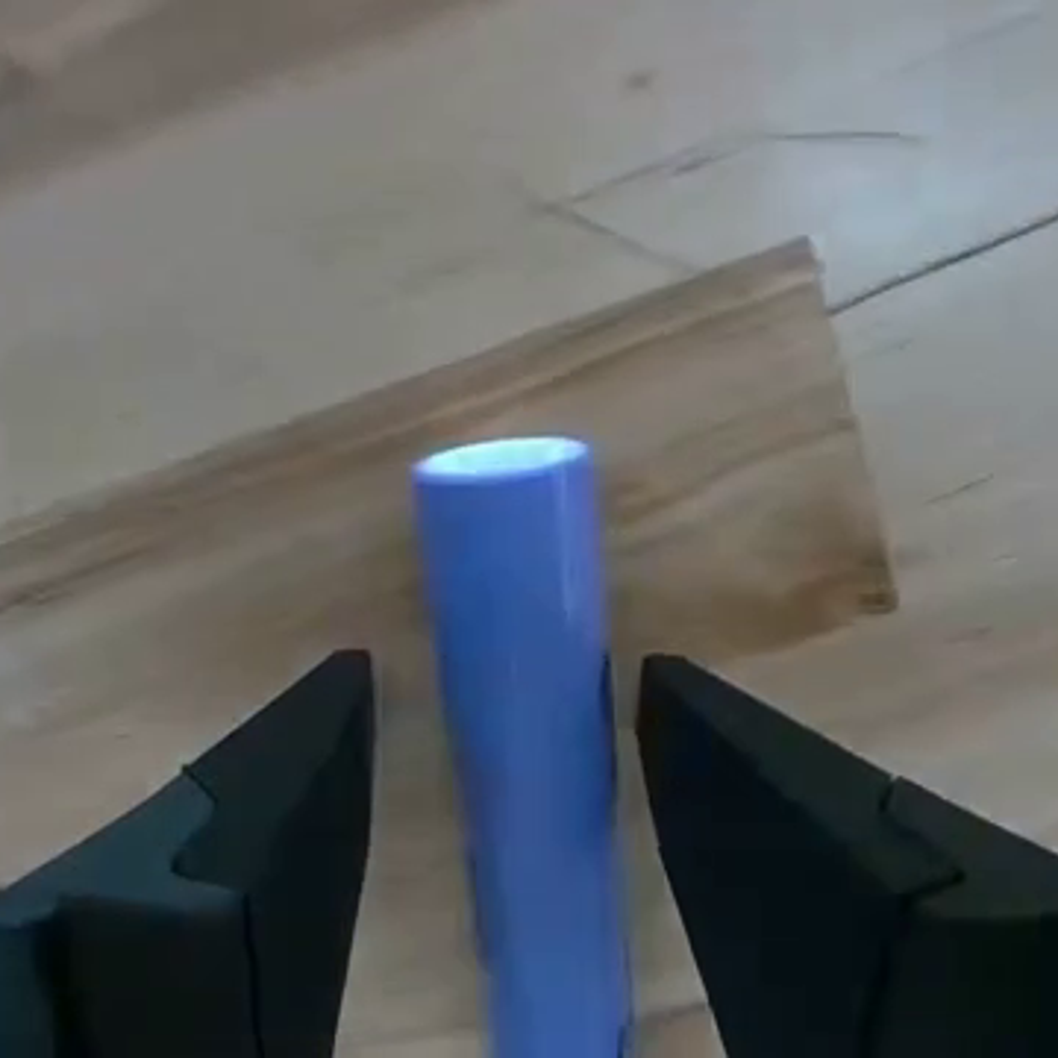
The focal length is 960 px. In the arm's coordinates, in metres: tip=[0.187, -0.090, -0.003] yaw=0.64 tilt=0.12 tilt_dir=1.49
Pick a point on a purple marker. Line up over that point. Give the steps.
Purple marker: pixel (515, 677)
Where the gripper would land: (524, 705)
Error right in the image ≈ -0.003 m
Error up in the image ≈ 0.010 m
Image right, in the arm's axes = (cos(yaw), sin(yaw)) = (cos(0.64), sin(0.64)) = (0.802, 0.597)
Image up, in the arm's axes = (-sin(yaw), cos(yaw)) = (-0.597, 0.802)
Move = error right · image right + error up · image up = -0.003 · (0.802, 0.597) + 0.010 · (-0.597, 0.802) = (-0.008, 0.006) m
Goal = tip + move = (0.187, -0.090) + (-0.008, 0.006) = (0.179, -0.084) m
Distance to move = √((-0.008)² + 0.006²) = 0.010 m
Already lined up (within 0.02 m)? 0.010 < 0.02, so yes
